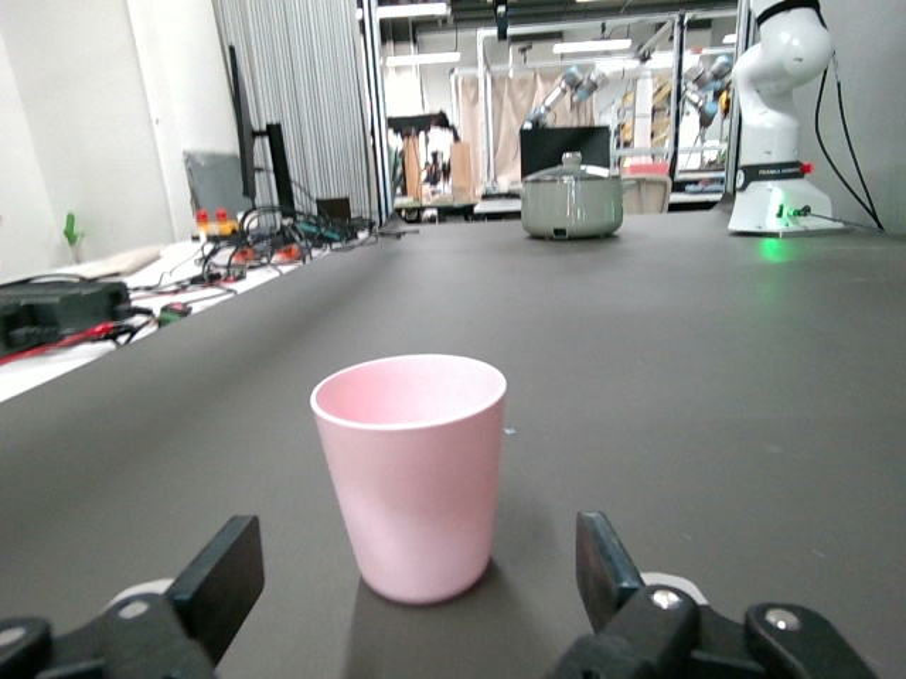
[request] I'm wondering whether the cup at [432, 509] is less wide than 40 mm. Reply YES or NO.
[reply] NO
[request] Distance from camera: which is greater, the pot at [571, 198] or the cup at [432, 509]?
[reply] The pot
